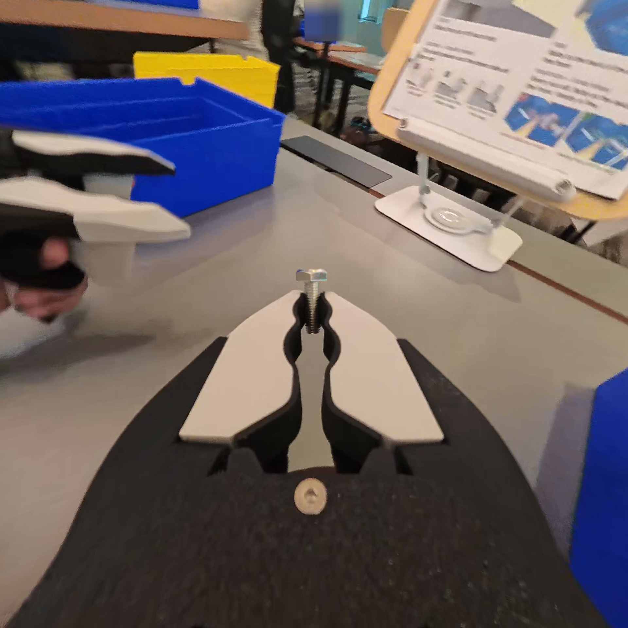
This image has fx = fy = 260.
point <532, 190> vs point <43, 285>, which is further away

point <532, 190>

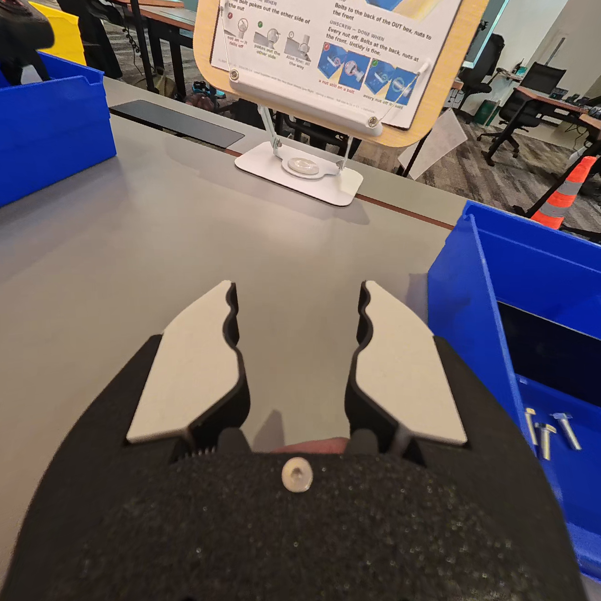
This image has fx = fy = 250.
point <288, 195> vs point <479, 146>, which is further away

point <479, 146>

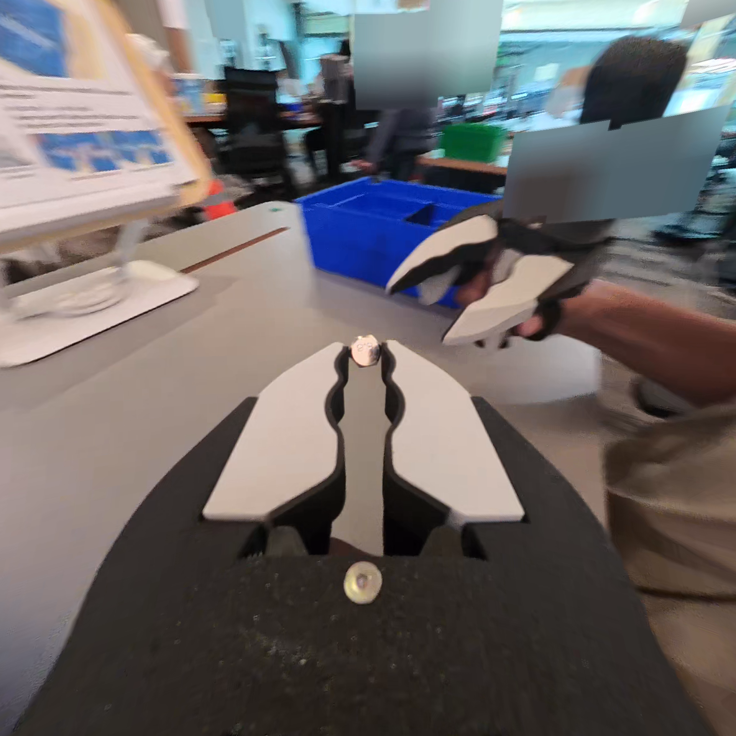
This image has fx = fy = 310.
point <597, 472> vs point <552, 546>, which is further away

point <597, 472>

